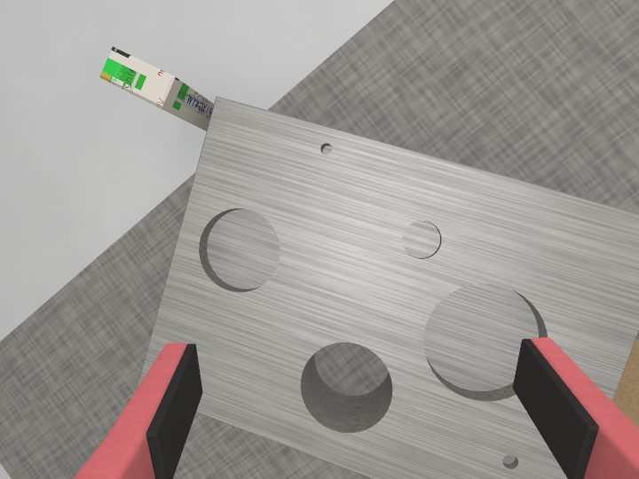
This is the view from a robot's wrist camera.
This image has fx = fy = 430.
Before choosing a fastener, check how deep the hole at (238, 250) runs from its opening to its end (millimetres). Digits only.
8
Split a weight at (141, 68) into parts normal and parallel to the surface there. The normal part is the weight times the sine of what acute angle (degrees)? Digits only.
89
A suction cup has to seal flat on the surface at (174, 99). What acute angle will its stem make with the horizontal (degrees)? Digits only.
0
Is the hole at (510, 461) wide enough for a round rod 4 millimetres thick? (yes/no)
yes
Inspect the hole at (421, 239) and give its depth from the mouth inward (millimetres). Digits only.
4
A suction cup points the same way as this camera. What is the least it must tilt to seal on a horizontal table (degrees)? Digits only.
9
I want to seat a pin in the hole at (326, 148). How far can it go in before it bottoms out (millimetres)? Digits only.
6
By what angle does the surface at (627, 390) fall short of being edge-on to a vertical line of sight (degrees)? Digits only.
90
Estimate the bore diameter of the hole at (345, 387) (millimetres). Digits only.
38
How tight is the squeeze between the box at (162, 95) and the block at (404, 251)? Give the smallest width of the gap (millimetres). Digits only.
5
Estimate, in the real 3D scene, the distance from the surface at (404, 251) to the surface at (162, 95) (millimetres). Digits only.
108
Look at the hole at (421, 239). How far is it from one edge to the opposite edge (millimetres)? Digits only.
15
